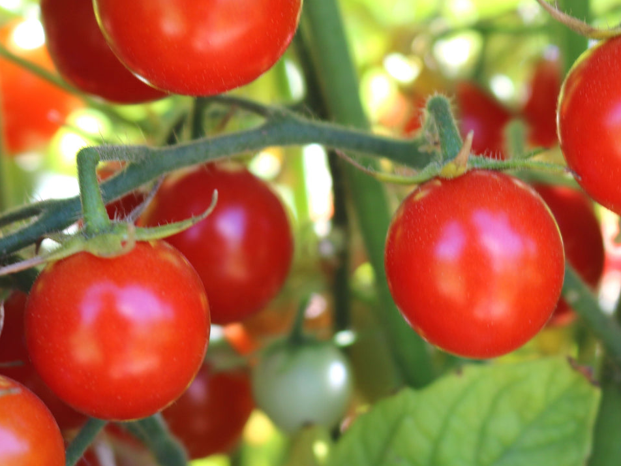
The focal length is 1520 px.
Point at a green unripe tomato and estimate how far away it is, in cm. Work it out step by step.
Position in the image: (302, 384)
Edges: (252, 384), (352, 385)
Apparent size = √((352 − 252)² + (385 − 384)²) = 100 px
Real size ≈ 1.8 cm
Depth = focal length × real size ÷ apparent size = 1520 × 1.8 ÷ 100 = 27.4 cm
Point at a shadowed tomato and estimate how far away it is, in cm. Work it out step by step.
Position in the image: (228, 235)
Edges: (190, 170), (265, 303)
Apparent size = √((265 − 190)² + (303 − 170)²) = 153 px
Real size ≈ 2.5 cm
Depth = focal length × real size ÷ apparent size = 1520 × 2.5 ÷ 153 = 24.8 cm
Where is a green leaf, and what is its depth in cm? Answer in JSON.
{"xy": [466, 451], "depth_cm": 24.9}
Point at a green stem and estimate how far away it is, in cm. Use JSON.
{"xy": [342, 90], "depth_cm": 26.0}
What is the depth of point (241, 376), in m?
0.296
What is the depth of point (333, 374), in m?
0.276
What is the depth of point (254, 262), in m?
0.248
